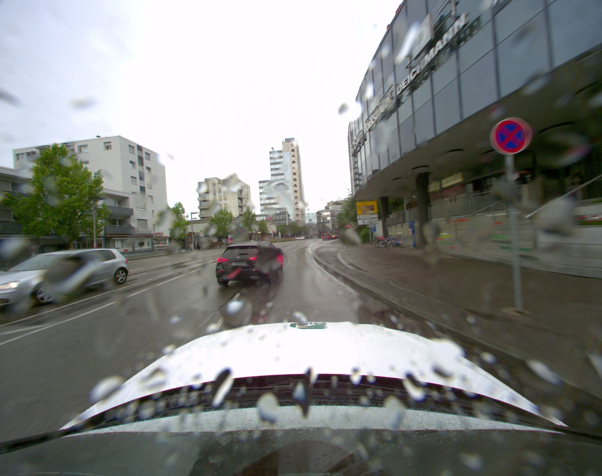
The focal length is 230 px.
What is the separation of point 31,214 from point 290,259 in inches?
898

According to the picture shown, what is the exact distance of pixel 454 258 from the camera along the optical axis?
909cm

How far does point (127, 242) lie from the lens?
109 feet

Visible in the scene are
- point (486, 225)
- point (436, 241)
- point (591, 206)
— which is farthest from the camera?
point (436, 241)

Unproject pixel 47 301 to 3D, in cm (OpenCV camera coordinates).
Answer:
(-723, 180, 633)

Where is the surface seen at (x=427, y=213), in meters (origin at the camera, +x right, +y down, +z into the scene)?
(8.09, -1.54, 14.86)

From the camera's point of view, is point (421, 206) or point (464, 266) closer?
point (464, 266)

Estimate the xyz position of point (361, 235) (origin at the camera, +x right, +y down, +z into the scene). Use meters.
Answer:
(8.02, -0.18, 32.36)

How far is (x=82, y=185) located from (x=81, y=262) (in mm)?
21068

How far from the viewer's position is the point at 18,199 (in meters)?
19.2

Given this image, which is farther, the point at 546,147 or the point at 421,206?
the point at 421,206

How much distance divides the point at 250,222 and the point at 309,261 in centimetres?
5482

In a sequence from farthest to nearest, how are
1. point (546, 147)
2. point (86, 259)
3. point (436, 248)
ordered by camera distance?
point (436, 248)
point (86, 259)
point (546, 147)

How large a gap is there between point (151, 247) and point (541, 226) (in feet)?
145

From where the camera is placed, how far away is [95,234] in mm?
21488

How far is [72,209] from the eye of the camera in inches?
770

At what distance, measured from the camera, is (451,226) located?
13.1 meters

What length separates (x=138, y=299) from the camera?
21.1 feet

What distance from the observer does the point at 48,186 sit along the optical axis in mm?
18820

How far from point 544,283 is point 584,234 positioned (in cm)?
191

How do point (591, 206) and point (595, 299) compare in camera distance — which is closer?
point (595, 299)

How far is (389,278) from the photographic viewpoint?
6.88 m

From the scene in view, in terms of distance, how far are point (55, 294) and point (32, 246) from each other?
85.8 feet
